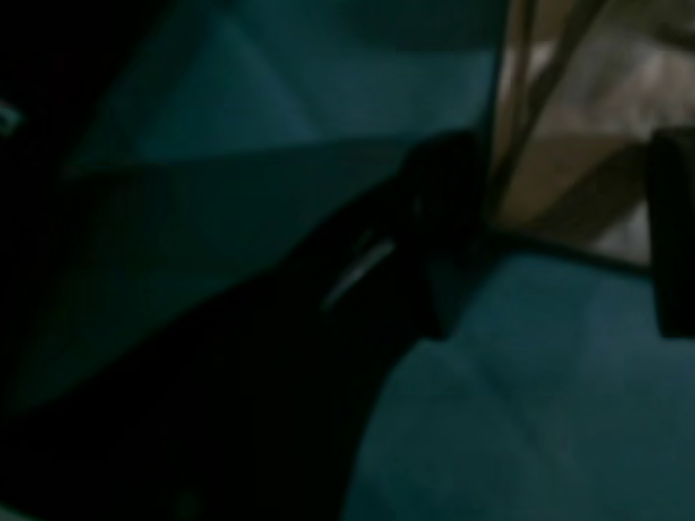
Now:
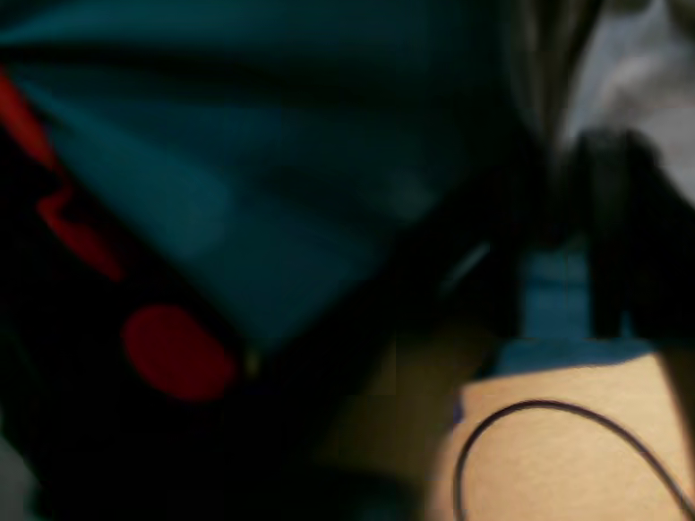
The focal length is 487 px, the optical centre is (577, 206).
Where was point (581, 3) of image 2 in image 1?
moved
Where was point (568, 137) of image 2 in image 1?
moved
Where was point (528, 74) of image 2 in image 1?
moved
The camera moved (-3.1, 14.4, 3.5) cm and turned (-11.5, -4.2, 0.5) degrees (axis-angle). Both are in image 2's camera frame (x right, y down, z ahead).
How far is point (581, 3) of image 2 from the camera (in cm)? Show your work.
Match in image 1: it moved, so can't triangulate
Depth by eye ≈ 10.6 cm
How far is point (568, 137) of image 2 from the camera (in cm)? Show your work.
Match in image 1: it moved, so can't triangulate
Depth by eye ≈ 10.6 cm
